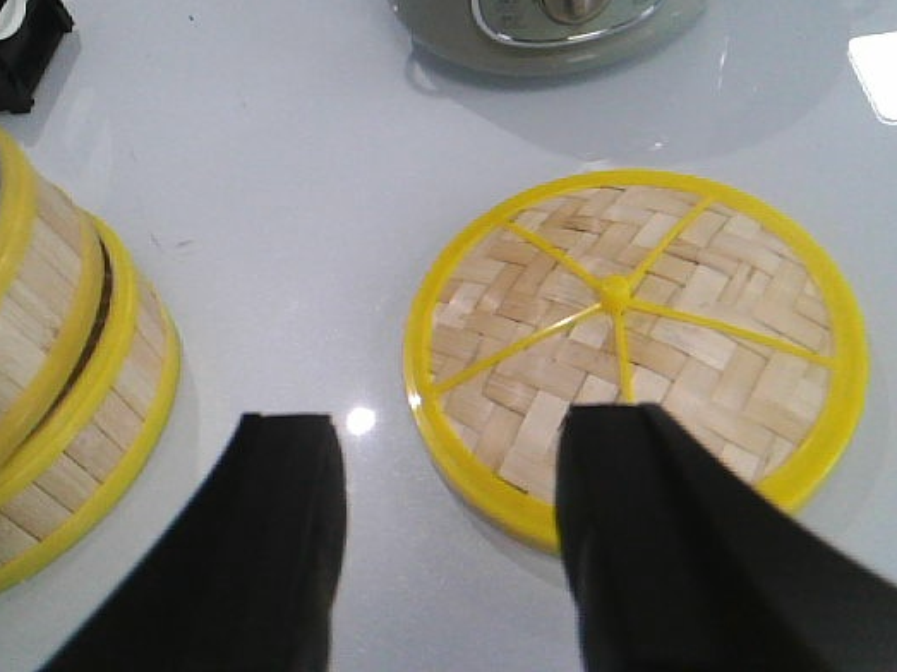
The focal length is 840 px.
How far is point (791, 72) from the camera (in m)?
0.543
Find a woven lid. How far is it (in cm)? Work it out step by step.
Location: (604, 287)
Edge pixels: (409, 388), (857, 313)
Apparent span = √((857 - 409)² + (388 - 313)²) = 454 px
Actual span ≈ 21.6 cm
Distance = focal length × actual span / apparent span = 840 × 21.6 / 454 = 40.0 cm
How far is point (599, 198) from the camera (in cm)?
46.9
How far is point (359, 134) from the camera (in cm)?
58.3
